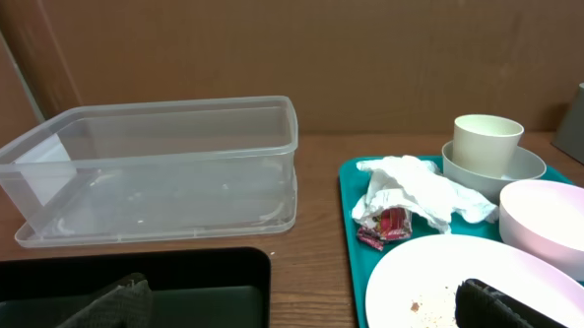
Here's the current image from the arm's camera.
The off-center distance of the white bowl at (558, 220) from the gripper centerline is 275 millimetres to the right.
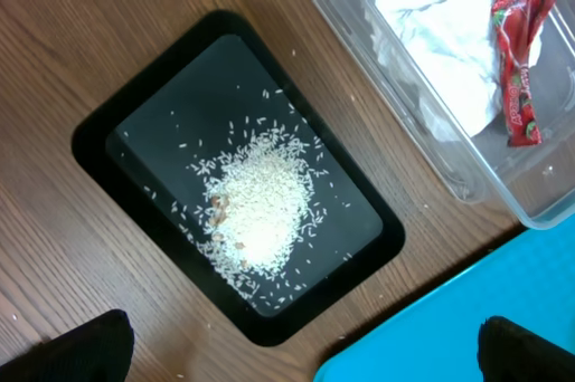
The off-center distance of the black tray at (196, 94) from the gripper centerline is 106 millimetres to the left.
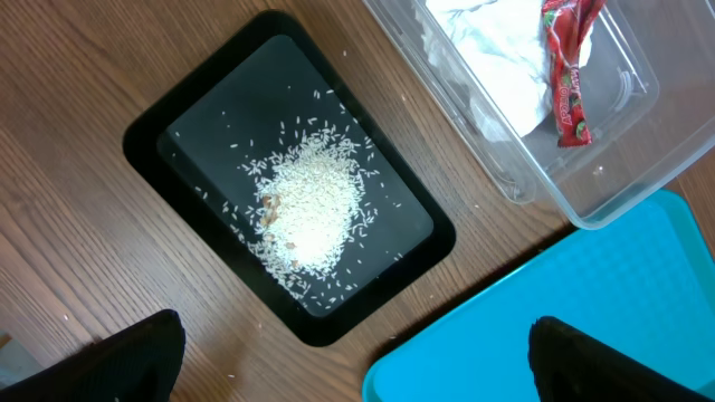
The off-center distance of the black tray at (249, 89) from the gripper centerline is 104 millimetres to the left.
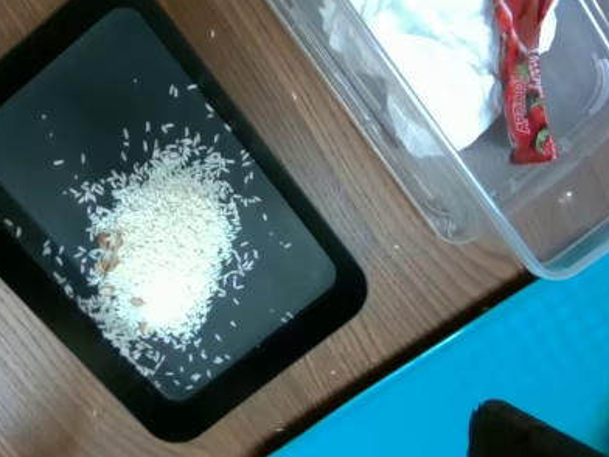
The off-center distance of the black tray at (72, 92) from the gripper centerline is 108 millimetres to the left.
